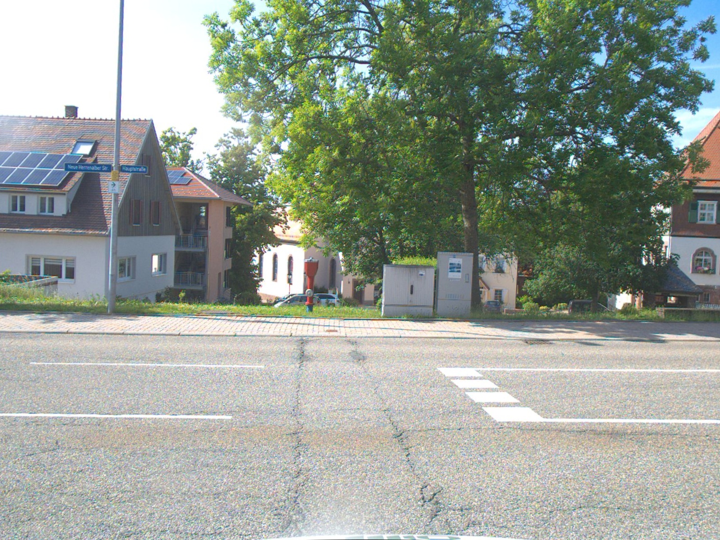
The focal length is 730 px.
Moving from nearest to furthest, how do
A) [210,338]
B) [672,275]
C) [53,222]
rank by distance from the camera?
[210,338], [53,222], [672,275]

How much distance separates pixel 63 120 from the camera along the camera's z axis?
4338 centimetres

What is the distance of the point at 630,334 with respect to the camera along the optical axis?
561 inches

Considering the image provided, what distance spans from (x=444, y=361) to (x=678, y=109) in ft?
37.5

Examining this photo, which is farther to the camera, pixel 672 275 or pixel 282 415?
pixel 672 275

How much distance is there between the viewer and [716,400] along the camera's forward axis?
26.8 ft

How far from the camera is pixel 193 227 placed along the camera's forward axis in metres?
68.6

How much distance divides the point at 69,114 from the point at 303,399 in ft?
135

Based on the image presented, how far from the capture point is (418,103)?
54.0 ft

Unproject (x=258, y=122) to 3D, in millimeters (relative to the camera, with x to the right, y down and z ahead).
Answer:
(-2513, -3486, 18032)

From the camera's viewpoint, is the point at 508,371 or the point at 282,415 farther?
the point at 508,371

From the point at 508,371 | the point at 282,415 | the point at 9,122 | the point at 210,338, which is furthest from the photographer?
the point at 9,122

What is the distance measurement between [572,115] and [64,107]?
34.1 metres

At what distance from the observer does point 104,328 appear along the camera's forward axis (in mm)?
13658

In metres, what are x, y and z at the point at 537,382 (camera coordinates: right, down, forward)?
(2.21, 1.33, 9.01)

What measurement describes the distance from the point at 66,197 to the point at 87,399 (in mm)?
33913

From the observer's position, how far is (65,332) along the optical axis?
13.1 m

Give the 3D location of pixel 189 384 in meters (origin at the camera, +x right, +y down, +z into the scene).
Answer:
(-1.98, 1.27, 8.45)

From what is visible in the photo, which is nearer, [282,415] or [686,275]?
[282,415]

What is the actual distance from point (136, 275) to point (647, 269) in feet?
106

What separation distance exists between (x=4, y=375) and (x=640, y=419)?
7.31 metres

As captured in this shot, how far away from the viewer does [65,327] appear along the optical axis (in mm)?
13608

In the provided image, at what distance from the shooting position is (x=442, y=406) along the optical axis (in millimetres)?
7583
